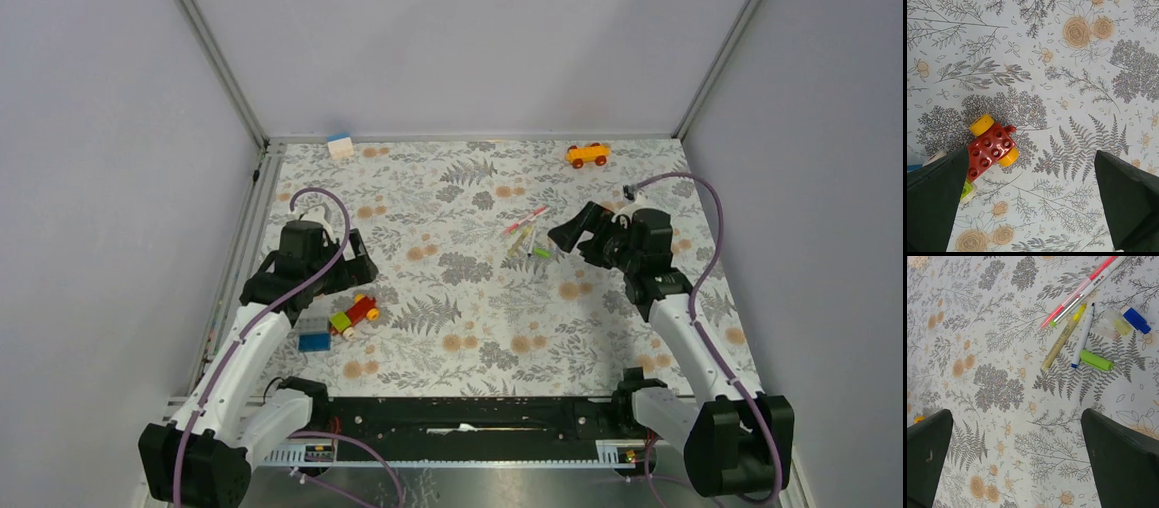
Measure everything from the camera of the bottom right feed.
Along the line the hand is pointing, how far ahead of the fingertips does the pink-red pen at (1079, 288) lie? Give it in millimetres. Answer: Only counting the approach direction, the pink-red pen at (1079, 288) is forward of the fingertip plane by 212 mm.
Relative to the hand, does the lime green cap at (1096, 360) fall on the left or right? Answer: To center on the lime green cap at (1096, 360), the arm must translate right.
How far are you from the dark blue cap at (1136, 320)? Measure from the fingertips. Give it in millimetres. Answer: Distance from the claw tips to the dark blue cap at (1136, 320) is estimated at 191 mm.
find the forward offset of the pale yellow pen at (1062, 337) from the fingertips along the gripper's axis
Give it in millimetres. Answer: The gripper's remaining advance to be level with the pale yellow pen at (1062, 337) is 169 mm.
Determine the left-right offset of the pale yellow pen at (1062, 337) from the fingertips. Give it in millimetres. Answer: I need to move sideways to line up with the pale yellow pen at (1062, 337), and the move is 62 mm right.
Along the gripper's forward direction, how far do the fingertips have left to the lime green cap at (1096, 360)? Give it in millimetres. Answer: The remaining forward travel before the fingers are even with the lime green cap at (1096, 360) is 122 mm.
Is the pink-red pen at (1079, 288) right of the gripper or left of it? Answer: With respect to the fingers, the pink-red pen at (1079, 288) is located on the right.
